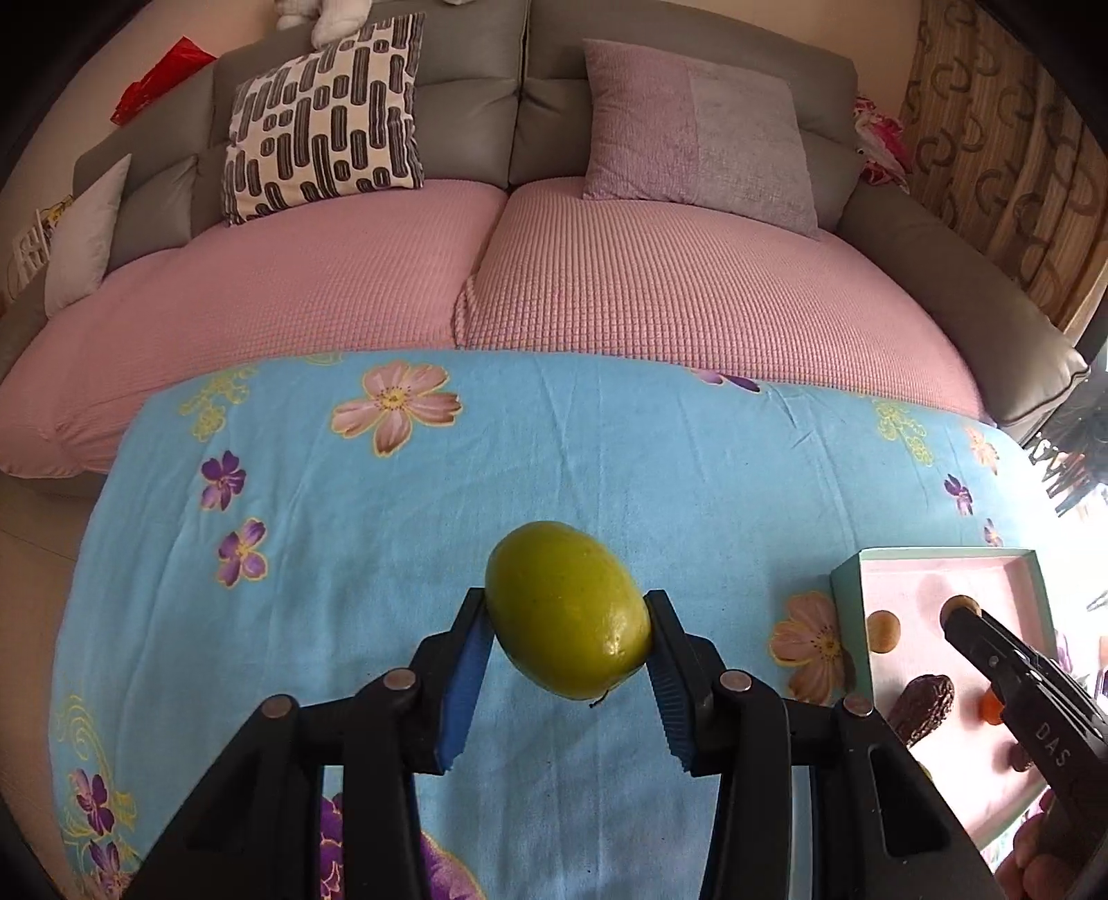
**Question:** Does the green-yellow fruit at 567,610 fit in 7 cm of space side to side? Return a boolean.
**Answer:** True

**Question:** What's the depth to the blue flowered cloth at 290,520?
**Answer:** Approximately 21.5 cm.

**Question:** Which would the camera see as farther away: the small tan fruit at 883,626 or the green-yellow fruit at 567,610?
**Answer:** The small tan fruit.

